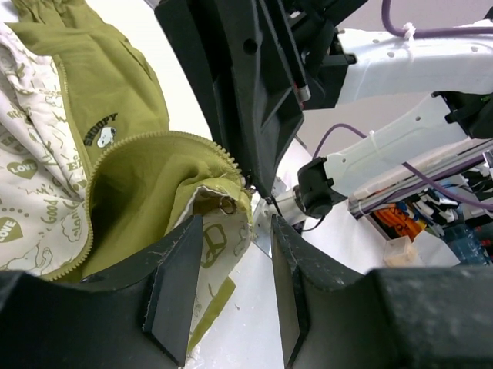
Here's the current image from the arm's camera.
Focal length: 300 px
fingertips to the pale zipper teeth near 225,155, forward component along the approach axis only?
38 millimetres
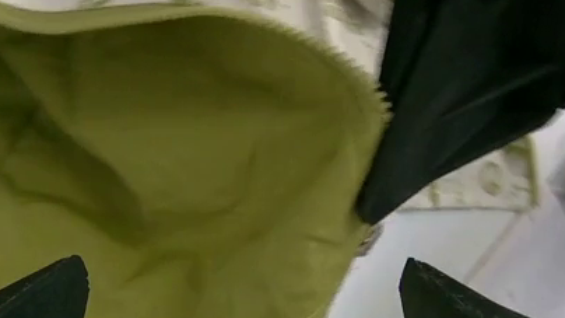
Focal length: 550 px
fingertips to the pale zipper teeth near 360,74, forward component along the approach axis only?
59 millimetres
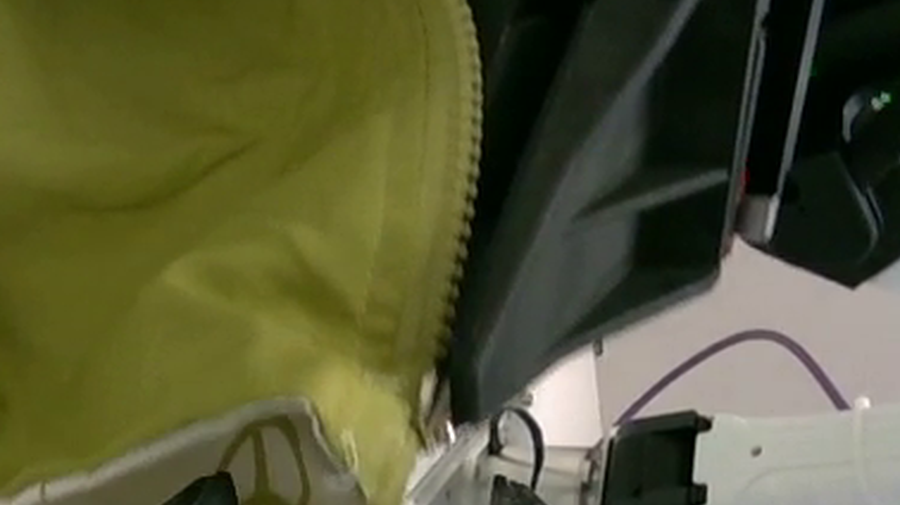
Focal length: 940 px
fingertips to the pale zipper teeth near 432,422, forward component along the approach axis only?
11 millimetres
